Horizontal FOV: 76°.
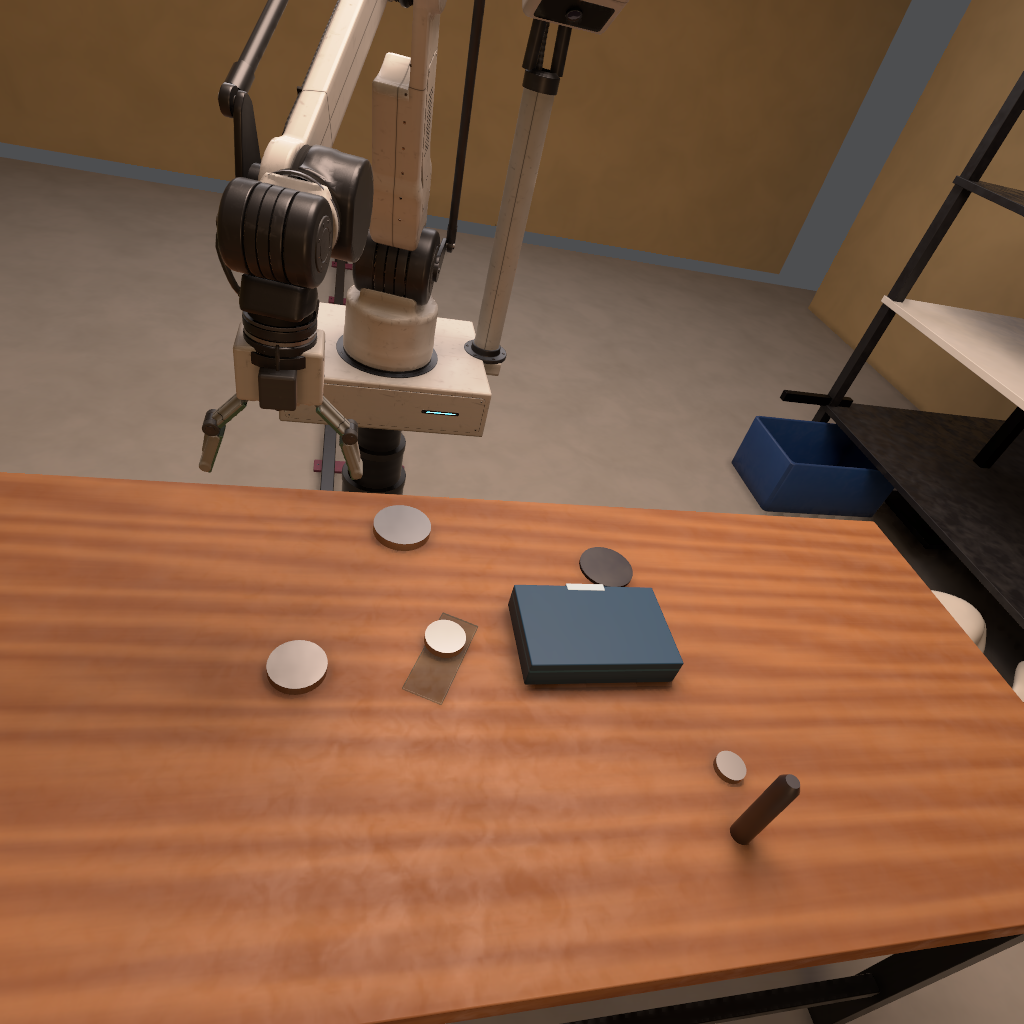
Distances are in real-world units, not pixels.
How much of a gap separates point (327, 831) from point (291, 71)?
4.508m

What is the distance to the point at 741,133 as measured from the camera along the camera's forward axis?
4558mm

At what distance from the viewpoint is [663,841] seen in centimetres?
75.8

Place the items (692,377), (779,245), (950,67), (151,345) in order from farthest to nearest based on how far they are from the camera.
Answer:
(779,245), (950,67), (692,377), (151,345)

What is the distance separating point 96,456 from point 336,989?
2034 millimetres

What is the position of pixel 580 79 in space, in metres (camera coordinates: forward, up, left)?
(4.182, 2.746, -0.435)

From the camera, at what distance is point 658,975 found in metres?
0.654

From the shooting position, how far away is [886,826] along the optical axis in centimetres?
83.5

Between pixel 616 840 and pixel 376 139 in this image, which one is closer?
pixel 616 840

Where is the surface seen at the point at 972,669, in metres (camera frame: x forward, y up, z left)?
(1.092, -0.261, -0.764)

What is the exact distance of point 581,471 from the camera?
8.695ft

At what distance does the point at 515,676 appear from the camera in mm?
886

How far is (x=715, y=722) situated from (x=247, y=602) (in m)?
0.654

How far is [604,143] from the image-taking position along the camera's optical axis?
445.7cm

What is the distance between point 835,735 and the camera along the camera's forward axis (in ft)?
3.042

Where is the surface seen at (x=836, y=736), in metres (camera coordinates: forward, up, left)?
(0.926, -0.316, -0.456)

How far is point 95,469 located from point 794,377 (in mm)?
3493

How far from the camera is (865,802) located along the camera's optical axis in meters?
0.855

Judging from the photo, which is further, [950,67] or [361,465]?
[950,67]

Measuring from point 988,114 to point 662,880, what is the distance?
4.481 m

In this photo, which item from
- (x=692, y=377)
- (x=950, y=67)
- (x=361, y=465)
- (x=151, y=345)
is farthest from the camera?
(x=950, y=67)

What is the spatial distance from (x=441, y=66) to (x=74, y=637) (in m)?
4.315
